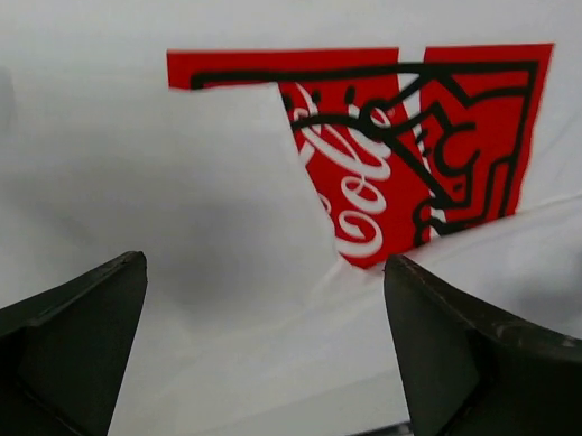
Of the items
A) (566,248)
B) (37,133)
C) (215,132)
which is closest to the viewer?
(37,133)

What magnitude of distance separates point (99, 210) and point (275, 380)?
18.0cm

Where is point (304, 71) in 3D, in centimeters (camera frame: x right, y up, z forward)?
(0.7, 8.1, 24.3)

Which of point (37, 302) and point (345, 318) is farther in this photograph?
point (345, 318)

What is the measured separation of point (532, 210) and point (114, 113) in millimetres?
312

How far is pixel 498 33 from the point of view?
0.908ft

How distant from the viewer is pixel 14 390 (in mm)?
77

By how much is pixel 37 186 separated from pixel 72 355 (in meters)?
0.151

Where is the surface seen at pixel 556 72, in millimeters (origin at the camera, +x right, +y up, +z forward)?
(184, 101, 305)

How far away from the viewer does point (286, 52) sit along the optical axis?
0.770 ft

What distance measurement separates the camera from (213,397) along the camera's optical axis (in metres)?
0.311

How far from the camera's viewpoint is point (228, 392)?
12.36 inches

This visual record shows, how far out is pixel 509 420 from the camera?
6.8cm

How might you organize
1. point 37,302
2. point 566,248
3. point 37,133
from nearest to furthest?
1. point 37,302
2. point 37,133
3. point 566,248

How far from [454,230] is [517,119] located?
89 mm

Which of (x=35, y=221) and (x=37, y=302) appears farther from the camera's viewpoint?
(x=35, y=221)

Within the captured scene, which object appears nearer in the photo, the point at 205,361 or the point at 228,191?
the point at 228,191

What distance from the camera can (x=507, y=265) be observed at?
365 millimetres

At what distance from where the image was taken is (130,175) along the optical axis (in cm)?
23.2

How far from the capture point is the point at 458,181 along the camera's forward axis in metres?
0.312

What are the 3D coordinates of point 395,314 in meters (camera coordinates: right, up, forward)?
(0.032, -0.029, 0.135)

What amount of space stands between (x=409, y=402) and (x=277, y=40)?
0.186m

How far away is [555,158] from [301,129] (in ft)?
0.696
